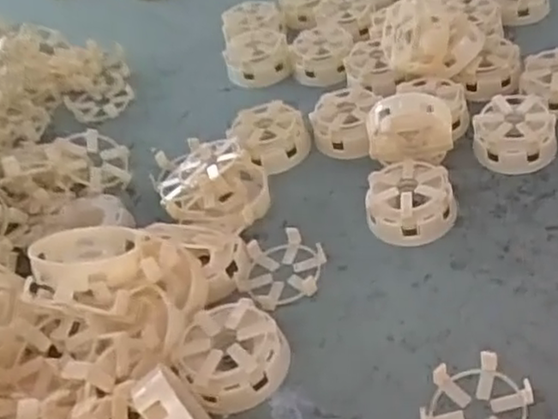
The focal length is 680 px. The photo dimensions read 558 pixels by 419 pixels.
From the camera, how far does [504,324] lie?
1.361 feet

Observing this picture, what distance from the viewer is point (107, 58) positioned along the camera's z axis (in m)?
0.771

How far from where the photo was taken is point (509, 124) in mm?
507

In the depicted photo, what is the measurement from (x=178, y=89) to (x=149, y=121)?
0.153 feet

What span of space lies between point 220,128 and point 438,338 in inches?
13.76

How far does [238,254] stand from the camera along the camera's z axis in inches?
19.74

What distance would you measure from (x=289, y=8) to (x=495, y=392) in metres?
0.502

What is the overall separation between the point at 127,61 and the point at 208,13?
4.69 inches

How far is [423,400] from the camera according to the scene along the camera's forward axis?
0.398 m

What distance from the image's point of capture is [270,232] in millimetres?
535

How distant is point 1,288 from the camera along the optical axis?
1.462ft

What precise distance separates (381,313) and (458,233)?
8.6 cm

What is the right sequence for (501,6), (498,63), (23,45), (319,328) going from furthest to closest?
(23,45), (501,6), (498,63), (319,328)

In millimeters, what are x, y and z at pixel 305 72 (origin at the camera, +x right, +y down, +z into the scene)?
(27, -131, 657)

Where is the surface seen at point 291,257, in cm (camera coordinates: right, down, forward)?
(1.1, 3.5, 50.7)

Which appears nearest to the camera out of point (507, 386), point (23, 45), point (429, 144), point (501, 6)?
point (507, 386)

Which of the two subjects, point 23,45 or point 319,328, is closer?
point 319,328

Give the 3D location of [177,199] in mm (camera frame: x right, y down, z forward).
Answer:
(-77, -8, 553)

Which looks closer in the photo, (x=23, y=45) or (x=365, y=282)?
(x=365, y=282)

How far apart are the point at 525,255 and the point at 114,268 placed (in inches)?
10.64

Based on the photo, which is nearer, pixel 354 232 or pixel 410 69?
pixel 354 232

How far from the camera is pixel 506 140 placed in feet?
1.631

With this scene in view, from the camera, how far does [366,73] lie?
2.010 ft
